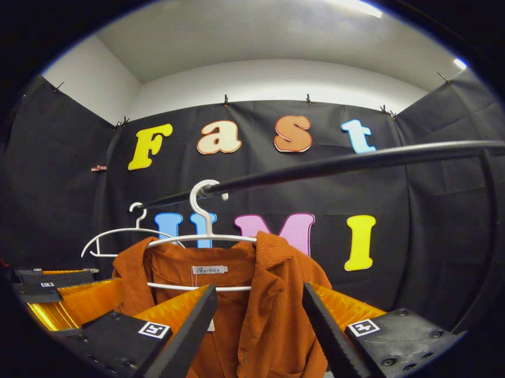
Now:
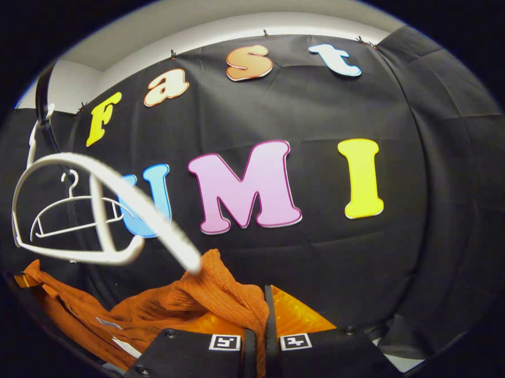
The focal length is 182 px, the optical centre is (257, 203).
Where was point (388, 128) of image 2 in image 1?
[385, 206]
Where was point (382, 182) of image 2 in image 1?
[373, 247]
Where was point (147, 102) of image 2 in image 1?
[201, 149]
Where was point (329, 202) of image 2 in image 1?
[334, 258]
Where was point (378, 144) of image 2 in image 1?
[376, 218]
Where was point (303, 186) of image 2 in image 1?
[318, 247]
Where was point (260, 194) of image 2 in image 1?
hidden
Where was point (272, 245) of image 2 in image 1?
hidden
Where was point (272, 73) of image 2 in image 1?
[310, 149]
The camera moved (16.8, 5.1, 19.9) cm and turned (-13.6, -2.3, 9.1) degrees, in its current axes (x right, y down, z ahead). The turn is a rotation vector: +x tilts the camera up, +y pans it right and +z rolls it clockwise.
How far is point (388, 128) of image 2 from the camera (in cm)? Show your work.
Match in image 1: (385, 206)
Lens distortion: too large to triangulate
Depth ≈ 49.0 cm
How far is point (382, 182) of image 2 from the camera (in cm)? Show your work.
Match in image 1: (373, 247)
Lens distortion: too large to triangulate
Depth ≈ 51.1 cm
